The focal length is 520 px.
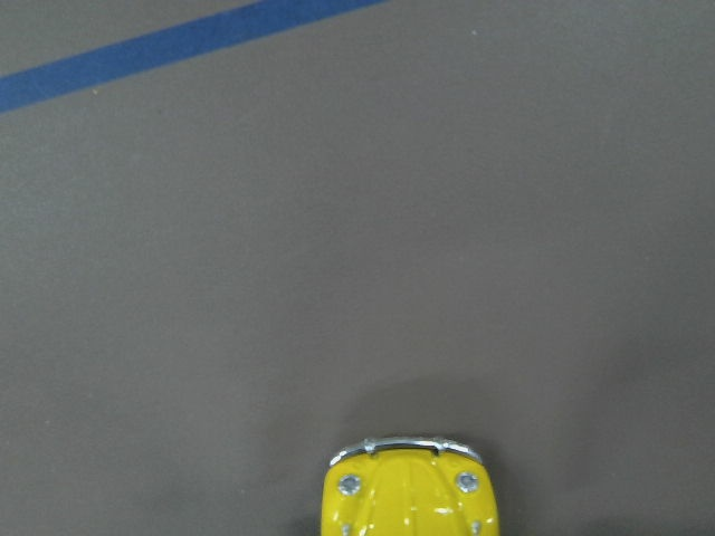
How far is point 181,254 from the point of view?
0.524 feet

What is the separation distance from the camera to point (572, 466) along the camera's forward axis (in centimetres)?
16.3

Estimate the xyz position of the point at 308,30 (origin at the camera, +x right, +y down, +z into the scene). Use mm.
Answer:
(-15, -72, 155)

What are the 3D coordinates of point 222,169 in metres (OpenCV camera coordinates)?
(-0.041, -0.031, 0.158)

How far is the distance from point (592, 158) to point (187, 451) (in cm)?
15.5

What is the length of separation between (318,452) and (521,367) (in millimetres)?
69

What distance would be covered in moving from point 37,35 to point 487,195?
14.4 cm

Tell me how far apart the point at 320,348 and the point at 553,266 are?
0.250 feet

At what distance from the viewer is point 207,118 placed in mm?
157

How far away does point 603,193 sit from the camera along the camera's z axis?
0.518 ft

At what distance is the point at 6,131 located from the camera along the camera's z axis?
0.157 m

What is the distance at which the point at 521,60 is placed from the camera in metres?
0.156

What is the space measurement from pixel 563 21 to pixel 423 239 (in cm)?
7.7

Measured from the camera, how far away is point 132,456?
0.537 ft

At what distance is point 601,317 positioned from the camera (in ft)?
0.525

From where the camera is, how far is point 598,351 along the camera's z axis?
16.1cm

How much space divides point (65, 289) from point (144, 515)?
0.076m

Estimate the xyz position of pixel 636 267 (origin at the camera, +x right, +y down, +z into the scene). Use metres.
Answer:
(0.086, -0.001, 0.159)
